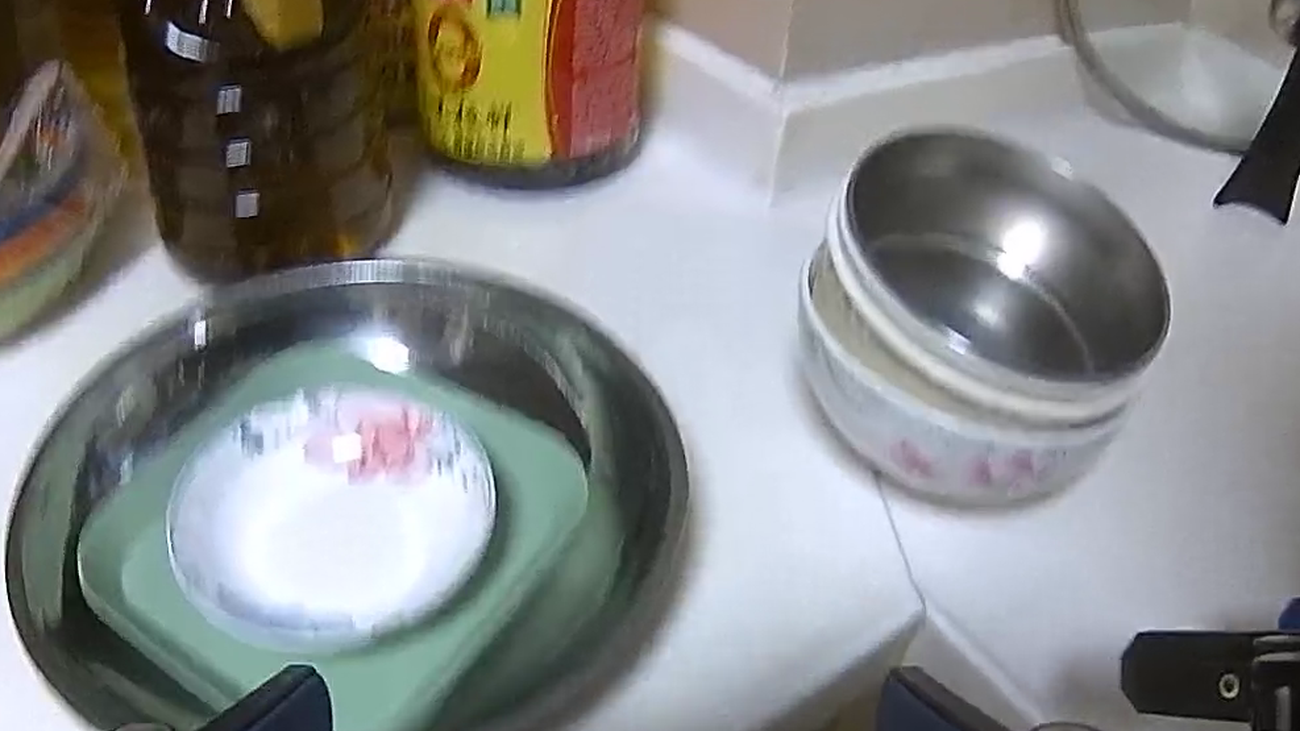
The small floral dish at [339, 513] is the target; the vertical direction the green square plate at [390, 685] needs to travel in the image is up.
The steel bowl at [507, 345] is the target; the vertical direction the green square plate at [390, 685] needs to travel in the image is up.
